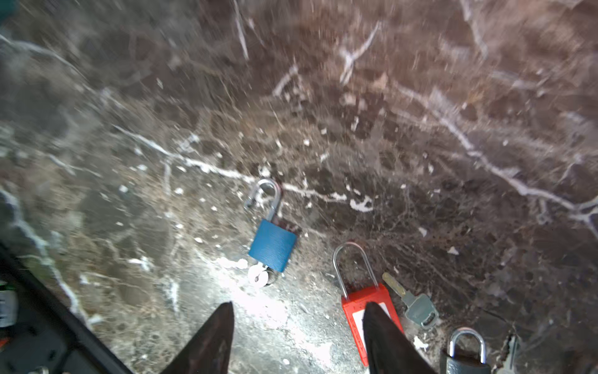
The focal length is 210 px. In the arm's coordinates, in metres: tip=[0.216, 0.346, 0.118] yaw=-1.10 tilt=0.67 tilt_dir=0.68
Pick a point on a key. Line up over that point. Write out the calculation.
Key: pixel (422, 313)
Going straight down, the gripper lands at: (312, 273)
Gap right in the image ≈ 0.093 m
Gap up in the image ≈ -0.028 m
Image right, in the arm's axes = (cos(yaw), sin(yaw)) = (cos(-1.10), sin(-1.10)) = (0.454, -0.891)
Image up, in the arm's axes = (-sin(yaw), cos(yaw)) = (0.891, 0.454)
Move = gap right * image right + gap up * image up = 0.093 * (0.454, -0.891) + (-0.028) * (0.891, 0.454) = (0.017, -0.096) m
New position = tip + move = (0.216, 0.346) + (0.017, -0.096) = (0.233, 0.250) m
Distance to move = sqrt(0.017^2 + (-0.096)^2) = 0.097 m
Lined up already (within 0.02 m)? 0.097 >= 0.02, so no
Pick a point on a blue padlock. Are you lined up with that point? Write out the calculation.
Blue padlock: pixel (272, 244)
Going straight down, the gripper lands at: (312, 273)
Gap right in the image ≈ -0.034 m
Gap up in the image ≈ 0.024 m
Image right, in the arm's axes = (cos(yaw), sin(yaw)) = (cos(-1.10), sin(-1.10)) = (0.454, -0.891)
Image up, in the arm's axes = (-sin(yaw), cos(yaw)) = (0.891, 0.454)
Move = gap right * image right + gap up * image up = -0.034 * (0.454, -0.891) + 0.024 * (0.891, 0.454) = (0.006, 0.041) m
New position = tip + move = (0.216, 0.346) + (0.006, 0.041) = (0.222, 0.387) m
Distance to move = sqrt(0.006^2 + 0.041^2) = 0.041 m
Lined up (within 0.02 m)? 0.041 >= 0.02, so no
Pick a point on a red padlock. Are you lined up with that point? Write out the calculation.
Red padlock: pixel (374, 294)
Going straight down, the gripper lands at: (312, 273)
Gap right in the image ≈ 0.052 m
Gap up in the image ≈ -0.011 m
Image right, in the arm's axes = (cos(yaw), sin(yaw)) = (cos(-1.10), sin(-1.10)) = (0.454, -0.891)
Image up, in the arm's axes = (-sin(yaw), cos(yaw)) = (0.891, 0.454)
Move = gap right * image right + gap up * image up = 0.052 * (0.454, -0.891) + (-0.011) * (0.891, 0.454) = (0.014, -0.051) m
New position = tip + move = (0.216, 0.346) + (0.014, -0.051) = (0.230, 0.295) m
Distance to move = sqrt(0.014^2 + (-0.051)^2) = 0.053 m
Lined up (within 0.02 m)? 0.053 >= 0.02, so no
